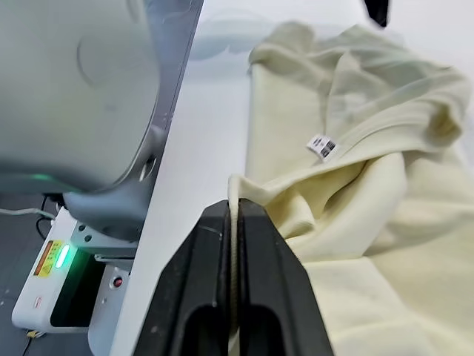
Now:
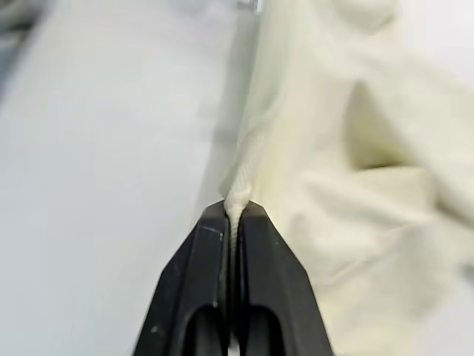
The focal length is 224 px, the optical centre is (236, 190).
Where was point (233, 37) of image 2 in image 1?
[315, 116]
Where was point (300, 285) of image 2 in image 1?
on the gripper
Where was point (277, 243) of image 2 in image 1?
on the gripper
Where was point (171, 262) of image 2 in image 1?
on the gripper
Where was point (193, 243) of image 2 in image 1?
on the gripper
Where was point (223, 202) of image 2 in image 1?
on the gripper
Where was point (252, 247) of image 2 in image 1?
on the gripper
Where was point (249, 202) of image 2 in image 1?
on the gripper
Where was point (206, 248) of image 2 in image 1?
on the gripper
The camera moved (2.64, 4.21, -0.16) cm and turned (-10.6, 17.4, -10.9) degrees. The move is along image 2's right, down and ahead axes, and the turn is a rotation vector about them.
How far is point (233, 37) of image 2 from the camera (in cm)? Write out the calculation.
In image 1: (315, 116)
Lens distortion: small
Corrected for the turn = (315, 116) rotated by (10.6, -17.4, 10.9) degrees = (263, 84)
Shift in y = 84 - 37 = 47 px
Pixels from centre = 84 - 190 = -106 px
Depth = (focal length * move down - pixels from centre * move ahead) / shift = (224 * 4.21 - (-106) * (-0.16)) / 47 = (943.04 - 16.96) / 47 = 926.08 / 47 = 19.7 cm
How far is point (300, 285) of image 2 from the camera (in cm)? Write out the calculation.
In image 1: it moves with the camera, so can't triangulate
Depth ≈ 5.9 cm
